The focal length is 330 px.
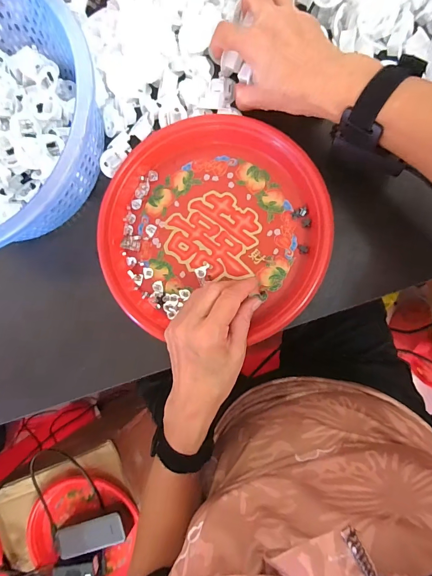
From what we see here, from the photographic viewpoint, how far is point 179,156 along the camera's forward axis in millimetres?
376

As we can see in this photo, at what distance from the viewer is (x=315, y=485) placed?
277 mm

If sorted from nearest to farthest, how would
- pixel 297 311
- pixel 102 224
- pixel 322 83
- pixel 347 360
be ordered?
pixel 322 83 < pixel 297 311 < pixel 102 224 < pixel 347 360

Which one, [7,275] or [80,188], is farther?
[7,275]

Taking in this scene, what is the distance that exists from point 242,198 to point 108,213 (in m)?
0.15

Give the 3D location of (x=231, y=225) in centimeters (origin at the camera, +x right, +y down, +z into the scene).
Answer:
(1.7, -6.9, 36.4)

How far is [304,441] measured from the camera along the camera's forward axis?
1.095 feet

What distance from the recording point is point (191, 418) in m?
0.31

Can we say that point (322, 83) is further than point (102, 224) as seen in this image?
No

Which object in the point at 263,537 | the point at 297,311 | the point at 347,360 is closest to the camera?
the point at 263,537

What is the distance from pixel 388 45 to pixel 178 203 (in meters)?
0.27

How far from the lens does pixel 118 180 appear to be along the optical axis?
364mm

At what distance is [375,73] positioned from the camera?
0.26 m

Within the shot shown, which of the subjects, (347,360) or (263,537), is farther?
(347,360)

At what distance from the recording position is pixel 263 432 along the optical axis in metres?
0.36

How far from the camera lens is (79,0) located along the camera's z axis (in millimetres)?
395

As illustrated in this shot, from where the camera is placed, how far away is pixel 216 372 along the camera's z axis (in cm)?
29.2

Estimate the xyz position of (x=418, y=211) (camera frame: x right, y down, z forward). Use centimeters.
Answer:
(20.0, -7.6, 32.6)

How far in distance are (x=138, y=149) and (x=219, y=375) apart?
0.845 feet

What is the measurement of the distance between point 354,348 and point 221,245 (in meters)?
0.30

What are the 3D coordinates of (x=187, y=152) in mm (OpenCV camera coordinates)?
(-32, -153, 374)

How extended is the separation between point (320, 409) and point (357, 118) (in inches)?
11.14

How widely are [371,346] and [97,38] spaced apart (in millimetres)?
551
